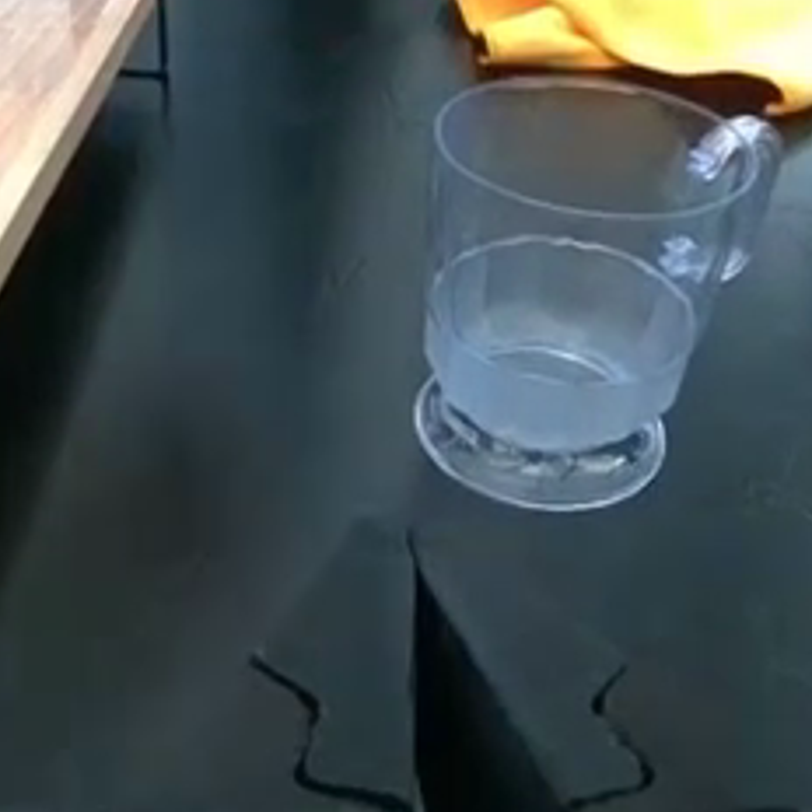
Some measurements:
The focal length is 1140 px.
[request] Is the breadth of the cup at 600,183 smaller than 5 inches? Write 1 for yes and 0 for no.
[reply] 1
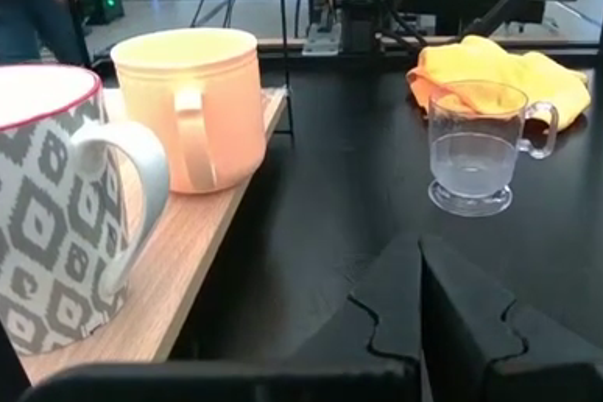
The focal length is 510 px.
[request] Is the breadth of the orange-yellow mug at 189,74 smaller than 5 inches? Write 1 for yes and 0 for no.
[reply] 1
